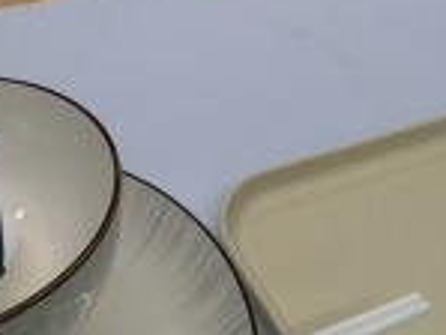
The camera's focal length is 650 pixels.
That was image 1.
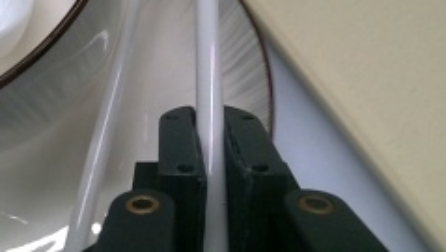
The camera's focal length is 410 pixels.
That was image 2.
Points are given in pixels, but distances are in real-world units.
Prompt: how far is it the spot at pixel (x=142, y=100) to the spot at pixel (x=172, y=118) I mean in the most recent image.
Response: 6.2 centimetres

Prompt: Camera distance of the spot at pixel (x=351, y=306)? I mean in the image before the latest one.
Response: 25.5 centimetres

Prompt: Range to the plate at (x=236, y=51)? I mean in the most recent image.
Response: 14.8 centimetres

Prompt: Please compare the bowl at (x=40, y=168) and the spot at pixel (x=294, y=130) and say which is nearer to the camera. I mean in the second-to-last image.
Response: The bowl at (x=40, y=168)

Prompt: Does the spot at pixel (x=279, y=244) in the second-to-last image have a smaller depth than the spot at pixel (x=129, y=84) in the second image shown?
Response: No

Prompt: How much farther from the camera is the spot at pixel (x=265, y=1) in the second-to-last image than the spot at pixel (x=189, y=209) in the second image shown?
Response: 36.3 centimetres

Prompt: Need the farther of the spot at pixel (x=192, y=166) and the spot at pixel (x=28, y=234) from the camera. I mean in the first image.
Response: The spot at pixel (x=192, y=166)

